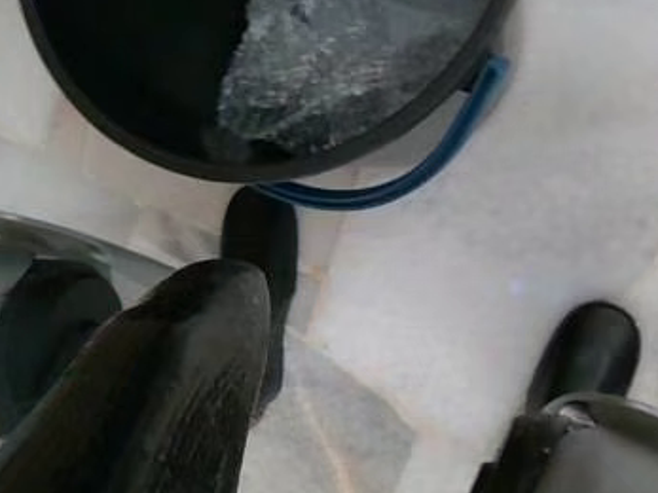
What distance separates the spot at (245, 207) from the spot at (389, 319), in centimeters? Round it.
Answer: 16 centimetres
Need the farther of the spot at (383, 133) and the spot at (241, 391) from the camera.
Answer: the spot at (383, 133)
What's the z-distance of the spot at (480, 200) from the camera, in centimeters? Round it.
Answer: 61 centimetres
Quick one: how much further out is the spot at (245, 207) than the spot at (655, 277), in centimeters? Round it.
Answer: 10 centimetres
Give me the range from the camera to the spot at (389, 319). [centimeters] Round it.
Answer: 64 centimetres
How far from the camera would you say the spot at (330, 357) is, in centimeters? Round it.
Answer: 66 centimetres
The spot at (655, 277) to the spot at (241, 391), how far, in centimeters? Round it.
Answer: 54 centimetres
